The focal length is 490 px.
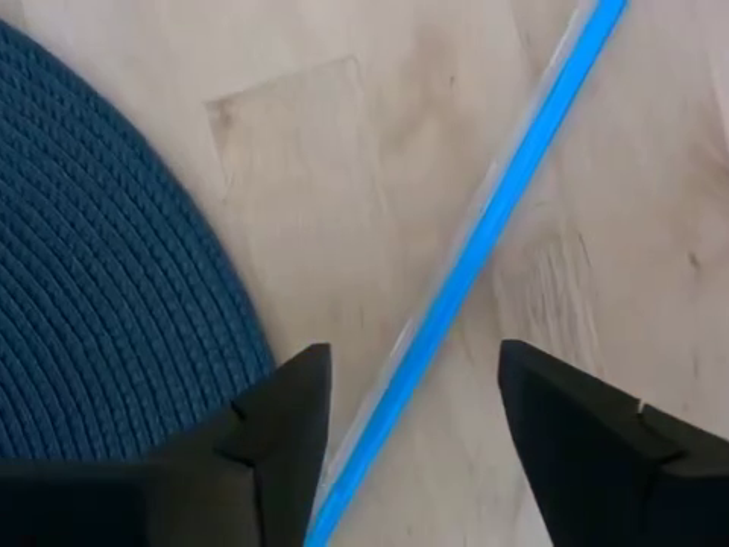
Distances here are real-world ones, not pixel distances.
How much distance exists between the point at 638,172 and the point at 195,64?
0.130m

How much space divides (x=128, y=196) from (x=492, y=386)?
119 millimetres

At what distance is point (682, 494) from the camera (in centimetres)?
5.3

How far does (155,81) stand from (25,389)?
0.102 meters

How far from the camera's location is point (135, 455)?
0.481 ft

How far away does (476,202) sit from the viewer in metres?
0.139

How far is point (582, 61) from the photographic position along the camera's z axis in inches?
5.26

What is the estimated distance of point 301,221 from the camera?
0.143 meters

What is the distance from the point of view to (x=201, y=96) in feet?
0.472

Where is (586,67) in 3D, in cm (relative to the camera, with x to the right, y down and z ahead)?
(6.1, -5.6, 13.4)

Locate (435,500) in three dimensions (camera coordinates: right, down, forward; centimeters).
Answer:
(2.1, 6.7, 14.5)

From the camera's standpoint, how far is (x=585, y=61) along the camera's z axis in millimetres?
134

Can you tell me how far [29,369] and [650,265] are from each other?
0.607 feet

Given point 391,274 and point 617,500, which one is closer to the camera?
point 617,500

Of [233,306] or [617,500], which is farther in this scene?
[233,306]

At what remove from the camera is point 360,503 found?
14.6 centimetres

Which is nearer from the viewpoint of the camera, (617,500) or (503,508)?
(617,500)

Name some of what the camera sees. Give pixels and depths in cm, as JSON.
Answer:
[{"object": "blue utensil", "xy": [486, 228], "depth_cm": 13.9}]
